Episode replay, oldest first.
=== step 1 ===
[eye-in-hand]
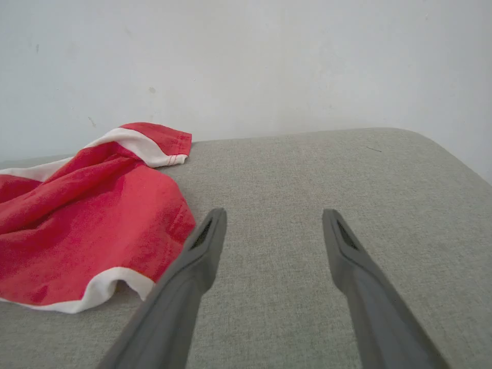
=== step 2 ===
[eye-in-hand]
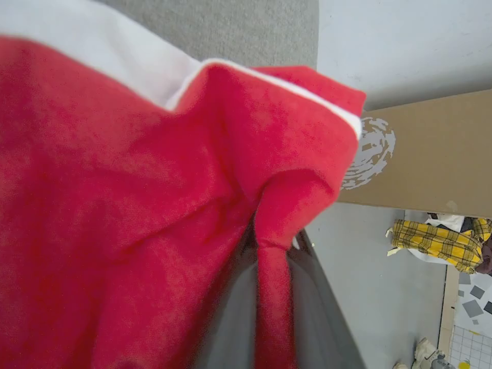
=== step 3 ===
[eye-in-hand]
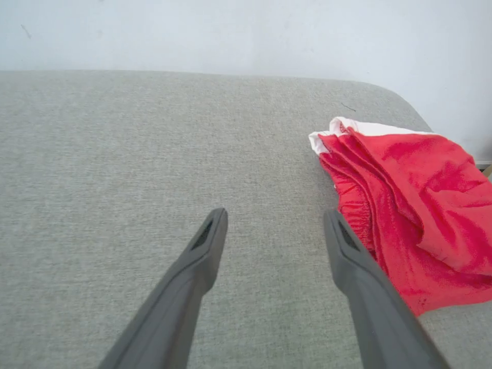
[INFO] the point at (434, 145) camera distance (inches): 7.9
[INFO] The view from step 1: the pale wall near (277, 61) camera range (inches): 17.2
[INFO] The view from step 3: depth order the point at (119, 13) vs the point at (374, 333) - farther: point at (119, 13)
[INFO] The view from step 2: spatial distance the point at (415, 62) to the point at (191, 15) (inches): 16.4
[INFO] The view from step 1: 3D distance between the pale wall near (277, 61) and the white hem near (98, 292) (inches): 16.3
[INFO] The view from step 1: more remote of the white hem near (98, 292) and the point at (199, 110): point at (199, 110)
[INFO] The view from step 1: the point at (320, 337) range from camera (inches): 5.5
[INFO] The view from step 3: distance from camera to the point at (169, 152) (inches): 8.8
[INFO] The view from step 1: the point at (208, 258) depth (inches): 3.4
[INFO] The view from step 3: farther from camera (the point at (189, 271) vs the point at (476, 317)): point at (476, 317)
